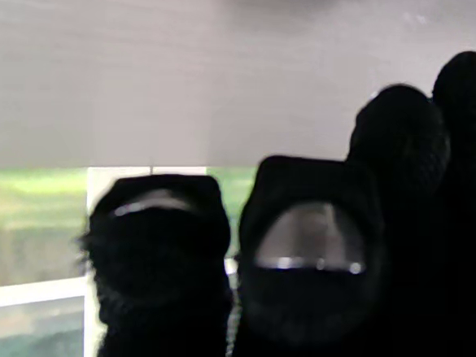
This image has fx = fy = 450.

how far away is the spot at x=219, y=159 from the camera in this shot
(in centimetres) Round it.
approximately 34 centimeters

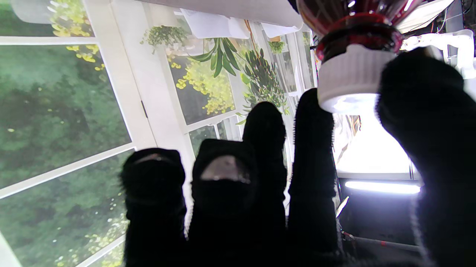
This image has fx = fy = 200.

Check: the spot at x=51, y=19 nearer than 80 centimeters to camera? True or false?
true

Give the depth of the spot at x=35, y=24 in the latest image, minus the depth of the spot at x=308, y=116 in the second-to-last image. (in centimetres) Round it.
10 centimeters

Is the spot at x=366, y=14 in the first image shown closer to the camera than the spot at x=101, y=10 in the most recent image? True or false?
true

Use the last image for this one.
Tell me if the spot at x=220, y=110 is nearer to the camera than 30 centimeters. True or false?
false

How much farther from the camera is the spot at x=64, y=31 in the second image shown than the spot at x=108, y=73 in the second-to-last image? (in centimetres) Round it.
18 centimeters

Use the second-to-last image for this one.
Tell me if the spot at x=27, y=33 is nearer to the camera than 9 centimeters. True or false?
false

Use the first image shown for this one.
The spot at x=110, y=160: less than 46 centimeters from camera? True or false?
true

